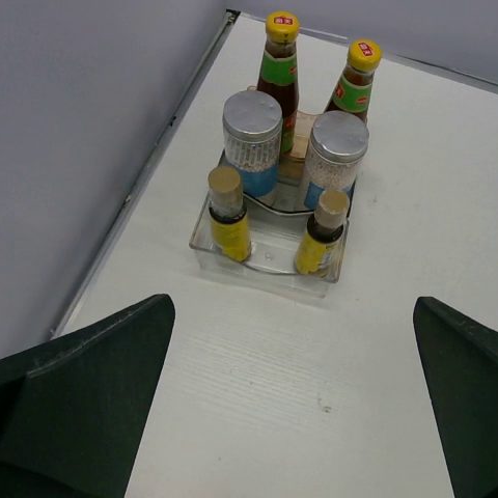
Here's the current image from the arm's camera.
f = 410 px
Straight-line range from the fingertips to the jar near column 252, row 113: 28.4 cm.
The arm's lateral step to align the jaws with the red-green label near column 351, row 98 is 4.7 cm right.
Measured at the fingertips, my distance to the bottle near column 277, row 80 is 34.9 cm.
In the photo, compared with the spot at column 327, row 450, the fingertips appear higher.
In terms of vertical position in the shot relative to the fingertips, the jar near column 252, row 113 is further up.
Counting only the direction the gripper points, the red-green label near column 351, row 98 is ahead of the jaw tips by 31.2 cm.
